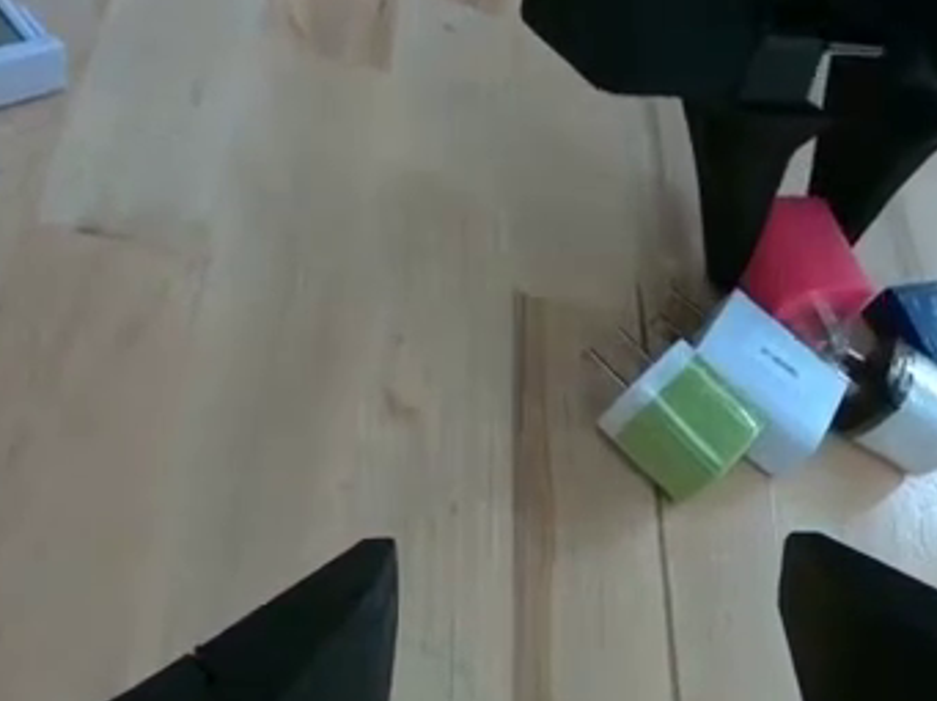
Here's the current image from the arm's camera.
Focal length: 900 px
Is the gripper going to be short of the green charger at (680, 424) even after moving 2 inches in the direction it points?
Answer:
yes
Find the left/right offset of the green charger at (680, 424) relative to the tips of the gripper. Give it in inches.
Answer:
right 1.2 inches
